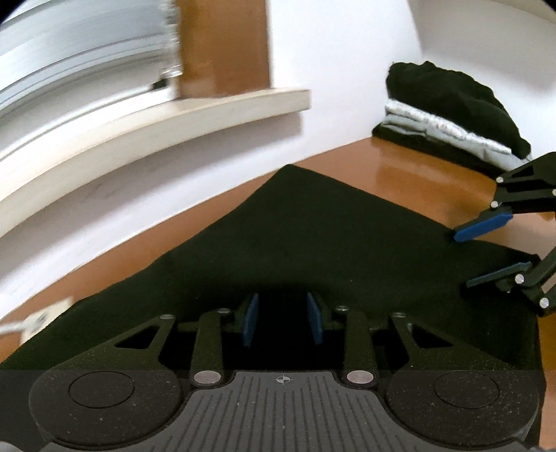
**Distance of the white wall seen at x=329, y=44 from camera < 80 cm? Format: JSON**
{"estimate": true}

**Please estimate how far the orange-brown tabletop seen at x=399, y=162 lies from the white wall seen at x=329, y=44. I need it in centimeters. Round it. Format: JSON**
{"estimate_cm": 22}

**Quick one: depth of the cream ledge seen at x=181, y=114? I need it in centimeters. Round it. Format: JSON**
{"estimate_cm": 19}

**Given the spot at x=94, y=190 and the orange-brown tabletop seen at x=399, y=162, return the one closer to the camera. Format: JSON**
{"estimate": "spot at x=94, y=190"}

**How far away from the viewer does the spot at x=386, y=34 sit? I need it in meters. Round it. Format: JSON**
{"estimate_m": 0.39}

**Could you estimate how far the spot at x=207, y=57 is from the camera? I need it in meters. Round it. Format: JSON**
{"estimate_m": 0.21}

